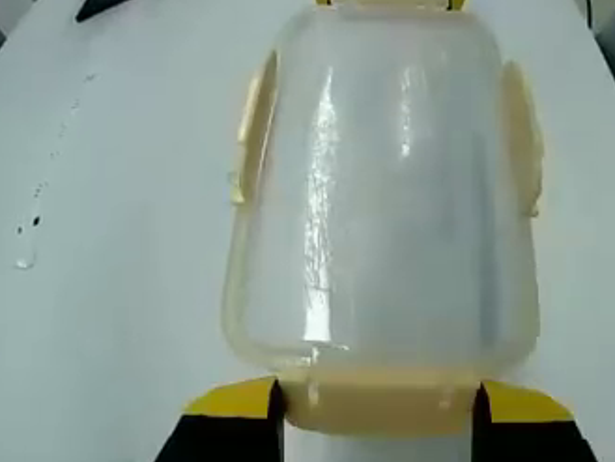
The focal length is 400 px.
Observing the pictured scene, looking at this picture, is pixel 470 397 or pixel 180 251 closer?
pixel 470 397

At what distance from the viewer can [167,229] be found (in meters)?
0.308

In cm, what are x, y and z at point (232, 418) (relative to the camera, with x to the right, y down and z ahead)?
(-2.0, 4.7, 9.1)

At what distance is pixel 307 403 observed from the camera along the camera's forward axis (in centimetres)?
11.1

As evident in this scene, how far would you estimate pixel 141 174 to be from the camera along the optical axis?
34.1 cm

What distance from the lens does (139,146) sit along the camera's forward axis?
358 millimetres

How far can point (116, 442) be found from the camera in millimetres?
249

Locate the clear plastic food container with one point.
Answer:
[378, 187]

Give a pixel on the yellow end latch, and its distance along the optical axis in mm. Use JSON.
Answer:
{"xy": [382, 406], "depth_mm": 107}

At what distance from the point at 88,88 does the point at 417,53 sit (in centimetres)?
45.2

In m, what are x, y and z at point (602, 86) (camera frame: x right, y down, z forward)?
(0.249, -0.122, 0.252)

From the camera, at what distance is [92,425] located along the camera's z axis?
0.259 meters

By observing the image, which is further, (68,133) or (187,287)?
(68,133)

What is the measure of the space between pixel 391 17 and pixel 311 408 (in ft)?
0.555

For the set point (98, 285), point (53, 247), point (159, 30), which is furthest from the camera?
point (159, 30)

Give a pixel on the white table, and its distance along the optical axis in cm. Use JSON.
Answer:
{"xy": [70, 206], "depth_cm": 35.7}

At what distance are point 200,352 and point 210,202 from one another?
0.114 m

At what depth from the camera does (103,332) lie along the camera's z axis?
28.8 centimetres

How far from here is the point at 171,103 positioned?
1.216 feet

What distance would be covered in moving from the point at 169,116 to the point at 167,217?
11.4 cm
